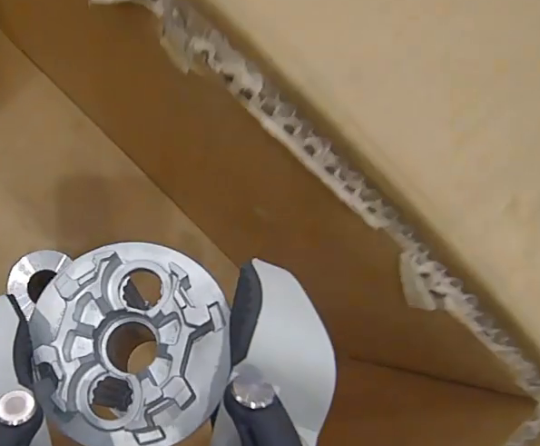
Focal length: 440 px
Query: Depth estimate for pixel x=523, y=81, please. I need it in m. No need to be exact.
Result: 0.15 m
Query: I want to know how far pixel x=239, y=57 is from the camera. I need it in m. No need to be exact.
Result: 0.13 m
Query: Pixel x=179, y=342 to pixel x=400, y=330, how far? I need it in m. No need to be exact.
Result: 0.10 m
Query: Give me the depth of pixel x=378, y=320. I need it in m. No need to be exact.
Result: 0.18 m
